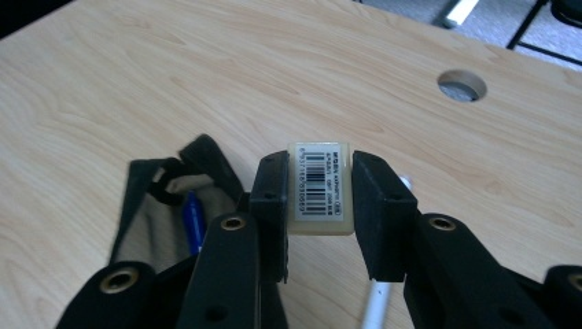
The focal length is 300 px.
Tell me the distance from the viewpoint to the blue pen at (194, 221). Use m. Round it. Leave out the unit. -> 0.24
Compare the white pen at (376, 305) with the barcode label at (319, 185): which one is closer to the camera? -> barcode label
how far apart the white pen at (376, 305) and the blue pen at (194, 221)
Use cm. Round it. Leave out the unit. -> 15
